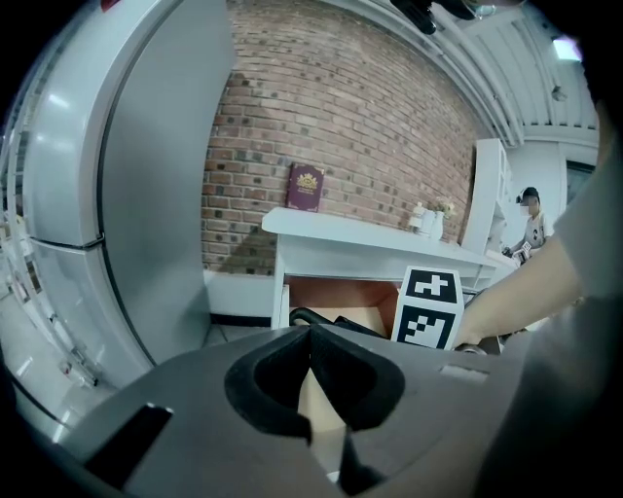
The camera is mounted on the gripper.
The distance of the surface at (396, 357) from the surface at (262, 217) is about 0.756 m.
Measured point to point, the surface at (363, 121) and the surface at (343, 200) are 0.499 m apart.
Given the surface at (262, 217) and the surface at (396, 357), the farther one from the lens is the surface at (262, 217).
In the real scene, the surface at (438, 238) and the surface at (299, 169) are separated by 1.071 m, point to point.
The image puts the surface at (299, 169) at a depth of 0.639 m.
